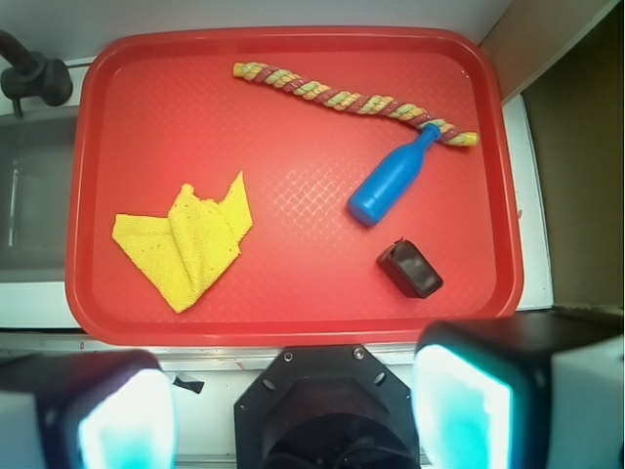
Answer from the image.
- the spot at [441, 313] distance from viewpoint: 30.2 centimetres
